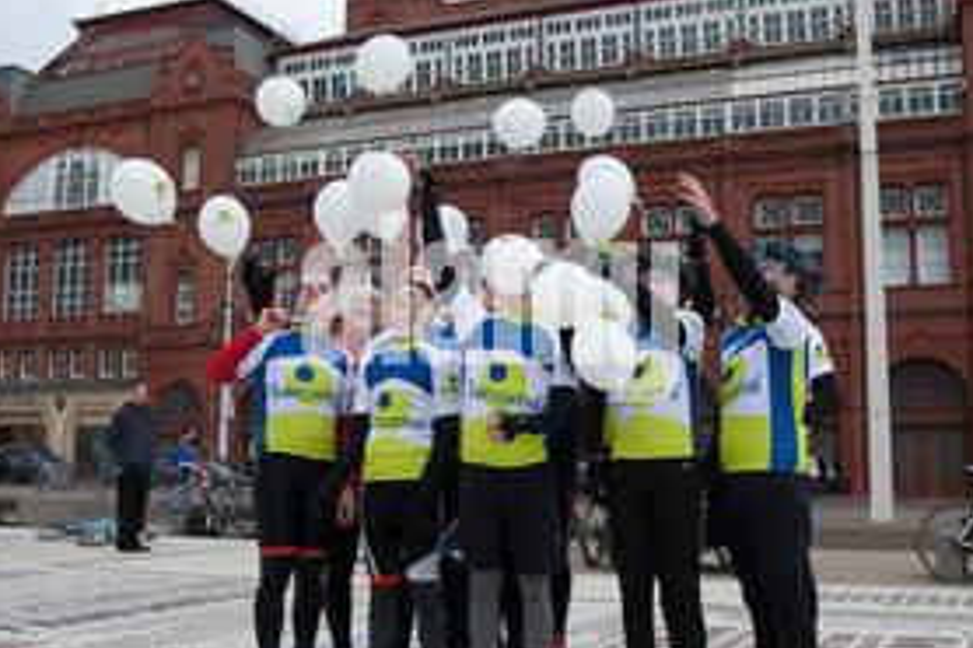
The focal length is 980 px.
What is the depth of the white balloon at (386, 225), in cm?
586.3
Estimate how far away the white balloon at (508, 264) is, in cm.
425.4
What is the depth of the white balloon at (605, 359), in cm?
393.4
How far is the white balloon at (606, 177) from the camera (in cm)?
532.4
